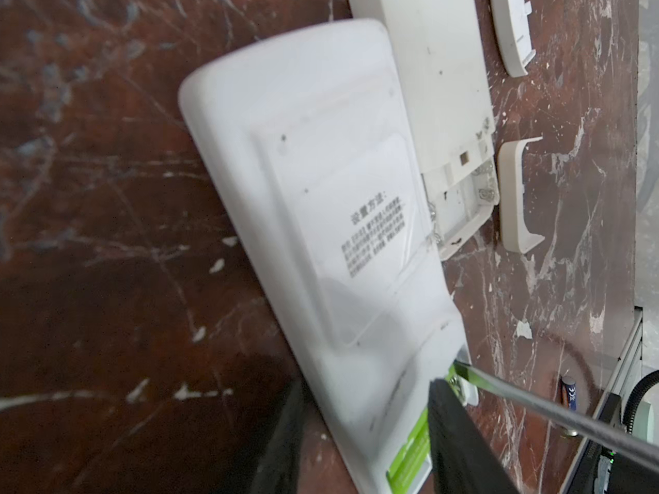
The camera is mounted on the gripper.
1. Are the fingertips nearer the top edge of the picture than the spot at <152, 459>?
yes
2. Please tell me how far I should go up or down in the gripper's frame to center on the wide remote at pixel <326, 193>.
up: 54 millimetres
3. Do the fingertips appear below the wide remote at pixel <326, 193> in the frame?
yes
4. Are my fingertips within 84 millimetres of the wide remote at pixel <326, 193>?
yes
